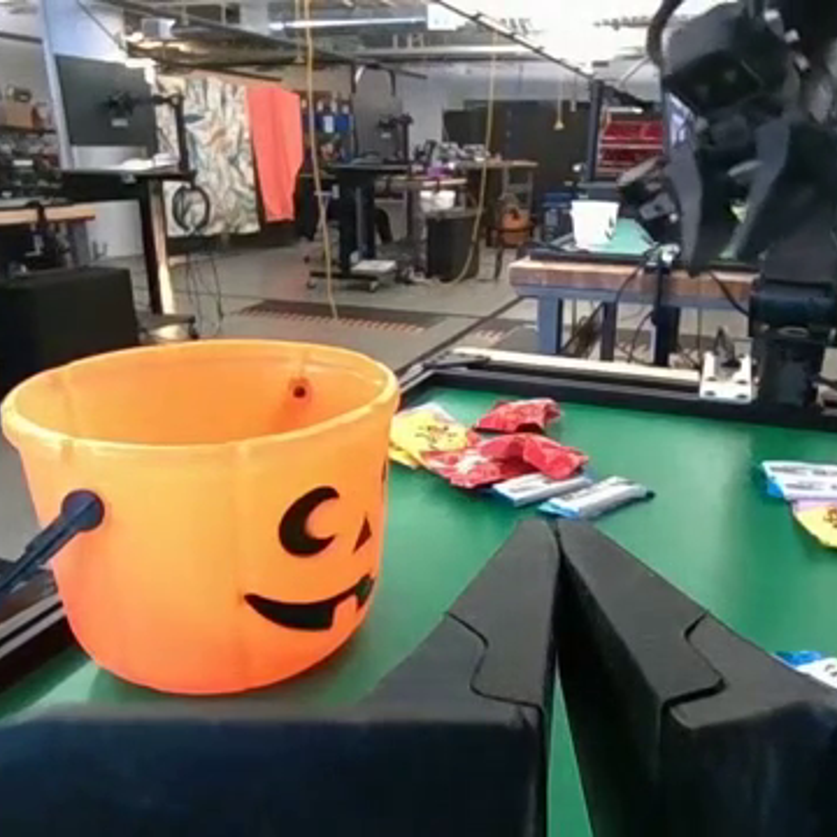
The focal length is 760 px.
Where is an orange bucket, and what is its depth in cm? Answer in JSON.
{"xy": [219, 561], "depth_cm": 29.9}
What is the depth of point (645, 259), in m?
1.82
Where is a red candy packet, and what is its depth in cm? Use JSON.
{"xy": [514, 410], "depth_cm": 70.8}
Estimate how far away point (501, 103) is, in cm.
543.7
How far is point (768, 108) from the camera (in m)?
0.42
